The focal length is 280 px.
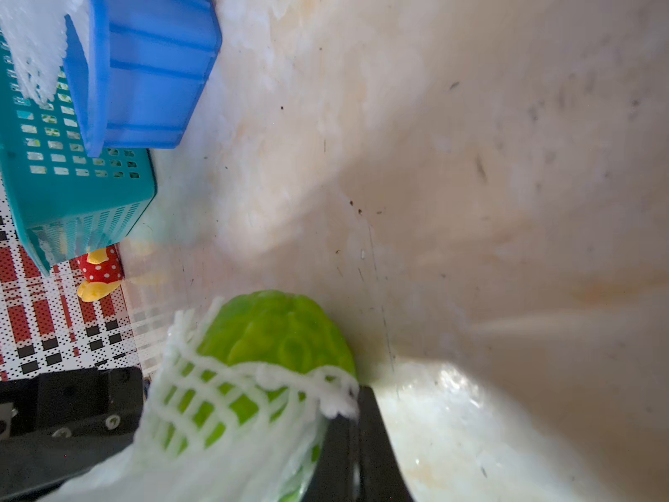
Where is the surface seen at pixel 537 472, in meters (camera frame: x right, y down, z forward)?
(0.062, 0.063, 0.083)

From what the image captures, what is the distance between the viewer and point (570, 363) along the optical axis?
2.84 inches

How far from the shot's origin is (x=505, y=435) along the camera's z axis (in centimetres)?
8.8

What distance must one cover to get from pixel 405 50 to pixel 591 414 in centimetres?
11.1

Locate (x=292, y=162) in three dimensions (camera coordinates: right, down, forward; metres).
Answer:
(-0.020, -0.041, 0.140)

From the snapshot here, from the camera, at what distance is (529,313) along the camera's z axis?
0.077 m

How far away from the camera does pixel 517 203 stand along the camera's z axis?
7.4 cm

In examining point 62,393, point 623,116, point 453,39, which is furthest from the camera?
point 62,393

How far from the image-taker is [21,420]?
0.146 metres

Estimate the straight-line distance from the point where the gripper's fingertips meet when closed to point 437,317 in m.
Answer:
0.042

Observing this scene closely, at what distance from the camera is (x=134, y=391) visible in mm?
180

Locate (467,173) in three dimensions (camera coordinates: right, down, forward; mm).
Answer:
(40, -21, 82)

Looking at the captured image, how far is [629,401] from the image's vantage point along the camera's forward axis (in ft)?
0.213

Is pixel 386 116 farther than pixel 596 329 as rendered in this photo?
Yes

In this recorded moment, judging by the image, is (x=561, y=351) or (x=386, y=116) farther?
(x=386, y=116)

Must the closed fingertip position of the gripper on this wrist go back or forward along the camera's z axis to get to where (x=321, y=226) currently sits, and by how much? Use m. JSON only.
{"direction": "forward", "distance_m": 0.037}

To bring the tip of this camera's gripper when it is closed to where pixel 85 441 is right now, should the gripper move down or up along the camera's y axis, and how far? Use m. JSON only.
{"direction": "down", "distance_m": 0.027}

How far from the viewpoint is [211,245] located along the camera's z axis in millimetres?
236

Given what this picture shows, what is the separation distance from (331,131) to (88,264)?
65.2 cm

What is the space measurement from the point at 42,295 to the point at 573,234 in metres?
0.895

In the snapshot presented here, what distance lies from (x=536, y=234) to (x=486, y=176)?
0.020m

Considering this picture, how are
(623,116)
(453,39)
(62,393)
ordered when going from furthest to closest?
(62,393), (453,39), (623,116)

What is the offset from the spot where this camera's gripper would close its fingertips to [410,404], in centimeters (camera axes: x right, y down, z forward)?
(2.6, 0.9, 1.9)

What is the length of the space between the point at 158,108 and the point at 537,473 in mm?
267

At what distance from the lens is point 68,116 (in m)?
0.262

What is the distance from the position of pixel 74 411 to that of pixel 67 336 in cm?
66.6

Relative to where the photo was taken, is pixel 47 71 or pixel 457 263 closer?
pixel 457 263
